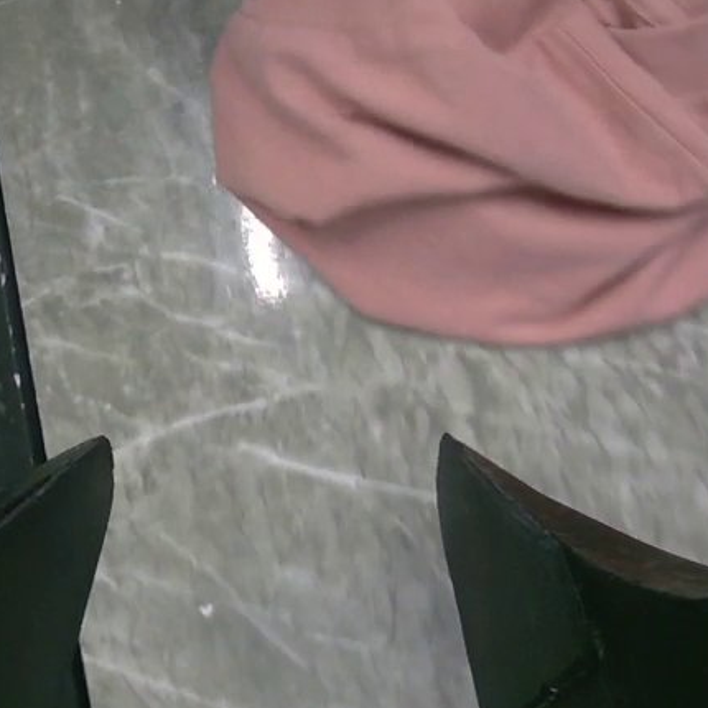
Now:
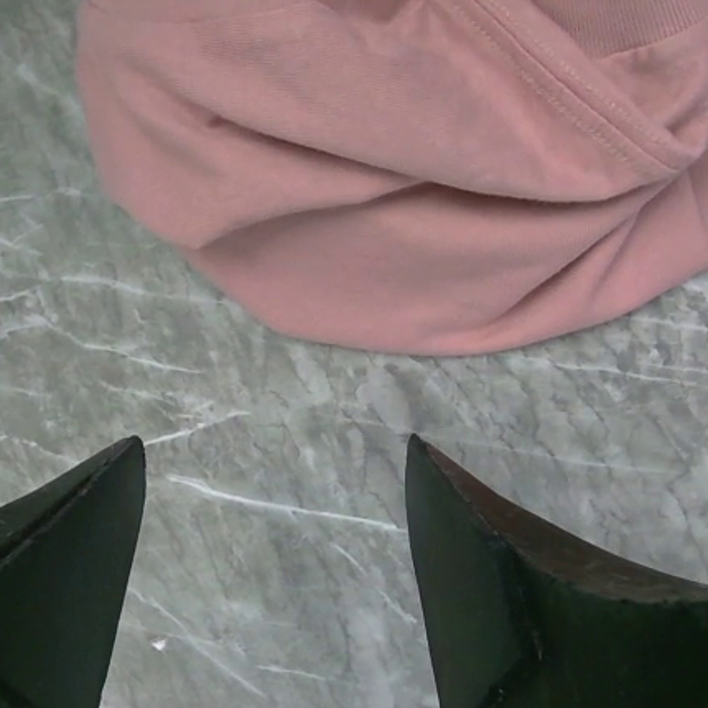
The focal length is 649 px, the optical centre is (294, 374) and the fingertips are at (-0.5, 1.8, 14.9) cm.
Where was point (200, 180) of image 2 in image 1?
[331, 164]
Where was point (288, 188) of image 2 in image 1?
[413, 176]
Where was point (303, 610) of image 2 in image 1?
[355, 578]
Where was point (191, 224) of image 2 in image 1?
[316, 201]
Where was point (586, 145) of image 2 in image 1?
[661, 164]
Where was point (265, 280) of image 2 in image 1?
[361, 264]
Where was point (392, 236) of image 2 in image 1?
[488, 229]
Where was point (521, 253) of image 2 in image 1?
[595, 253]
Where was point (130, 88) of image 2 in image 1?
[280, 81]
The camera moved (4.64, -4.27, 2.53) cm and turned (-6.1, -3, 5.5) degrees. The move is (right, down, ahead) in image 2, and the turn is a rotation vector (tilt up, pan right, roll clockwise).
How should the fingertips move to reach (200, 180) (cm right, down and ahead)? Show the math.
Same point in image 1: (331, 164)
Lens distortion: small
Without the rotation = (331, 164) rotated by (6.1, 3, -5.5) degrees = (343, 79)
Disparity in x = 343 - 200 = 143 px
Pixels from centre = 343 - 294 = 49 px
Depth = (focal length × move right - pixels from centre × move ahead) / disparity = (649 × 4.64 - 49 × 2.53) / 143 = (3011.36 - 123.97) / 143 = 2887.39 / 143 = 20.2 cm
Right of the camera = (x - centre x) × depth / focal length = (200 - 294) × 20.2 / 649 = -2.9 cm
Down from the camera = (y - centre y) × depth / focal length = (180 - 374) × 20.2 / 649 = -6.0 cm
From the fingertips = (right, down, depth) - fingertips = (-2.9, -6.0, 20.2) - (-0.5, 1.8, 14.9) = (-2.4, -7.8, 5.3) cm
Between the fingers? no
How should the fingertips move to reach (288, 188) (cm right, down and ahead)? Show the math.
Same point in image 1: (413, 176)
Lens distortion: small
Without the rotation = (413, 176) rotated by (6.1, 3, -5.5) degrees = (430, 82)
Disparity in x = 430 - 288 = 142 px
Pixels from centre = 430 - 294 = 136 px
Depth = (focal length × move right - pixels from centre × move ahead) / disparity = (649 × 4.64 - 136 × 2.53) / 142 = (3011.36 - 344.08) / 142 = 2667.28 / 142 = 18.8 cm
Right of the camera = (x - centre x) × depth / focal length = (288 - 294) × 18.8 / 649 = -0.2 cm
Down from the camera = (y - centre y) × depth / focal length = (188 - 374) × 18.8 / 649 = -5.4 cm
From the fingertips = (right, down, depth) - fingertips = (-0.2, -5.4, 18.8) - (-0.5, 1.8, 14.9) = (0.3, -7.2, 3.9) cm
Between the fingers? no
